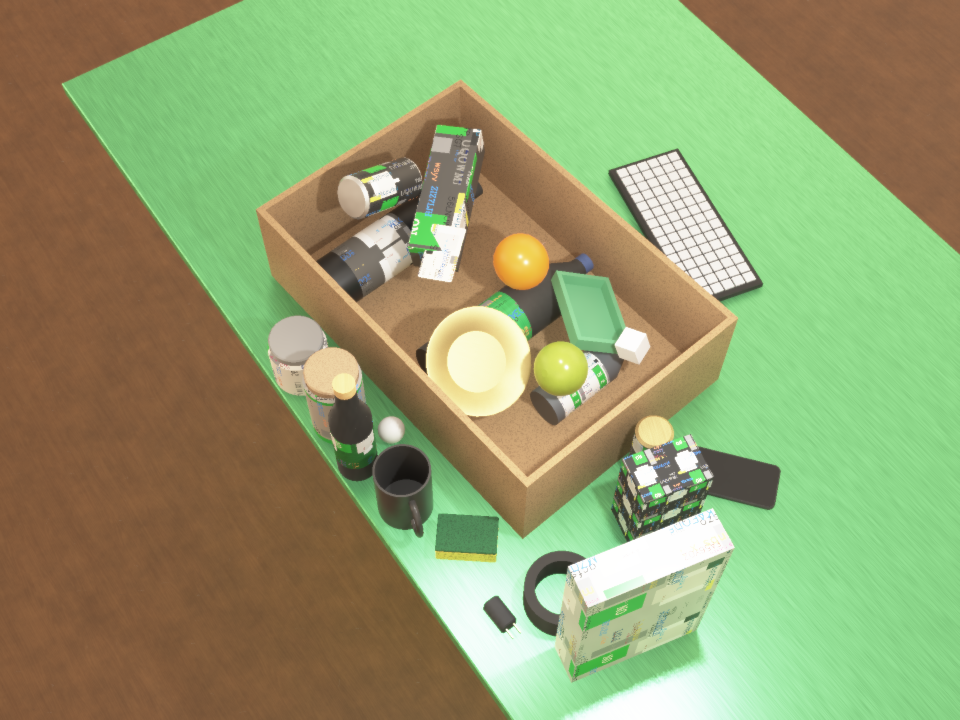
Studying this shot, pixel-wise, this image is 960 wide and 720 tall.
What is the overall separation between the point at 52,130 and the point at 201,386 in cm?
93.2

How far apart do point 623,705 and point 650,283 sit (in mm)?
616

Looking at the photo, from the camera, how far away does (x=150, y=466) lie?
280.7cm

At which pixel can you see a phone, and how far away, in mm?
(742, 479), 1790 mm

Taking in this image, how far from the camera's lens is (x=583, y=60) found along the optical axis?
7.316ft

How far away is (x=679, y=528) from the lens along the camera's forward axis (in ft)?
4.75

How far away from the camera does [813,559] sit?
173.5 centimetres

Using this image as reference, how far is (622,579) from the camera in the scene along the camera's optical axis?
1.41m

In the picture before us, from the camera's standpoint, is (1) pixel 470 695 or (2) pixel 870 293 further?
(1) pixel 470 695

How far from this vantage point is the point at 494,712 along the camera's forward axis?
2.52 metres

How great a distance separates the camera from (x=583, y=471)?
172.9 cm

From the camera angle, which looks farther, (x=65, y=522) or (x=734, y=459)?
(x=65, y=522)

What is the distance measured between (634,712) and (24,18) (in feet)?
9.29

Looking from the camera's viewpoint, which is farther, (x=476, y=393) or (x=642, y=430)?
(x=476, y=393)

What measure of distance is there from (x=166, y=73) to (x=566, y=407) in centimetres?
98.5

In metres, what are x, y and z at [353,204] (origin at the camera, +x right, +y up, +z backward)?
(-0.186, 0.229, -1.824)

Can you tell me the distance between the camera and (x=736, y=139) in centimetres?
213.4

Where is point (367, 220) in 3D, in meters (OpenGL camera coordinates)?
(-0.185, 0.229, -2.037)

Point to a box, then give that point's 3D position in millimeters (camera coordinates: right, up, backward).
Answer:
(447, 187), at (-49, 262, -1883)
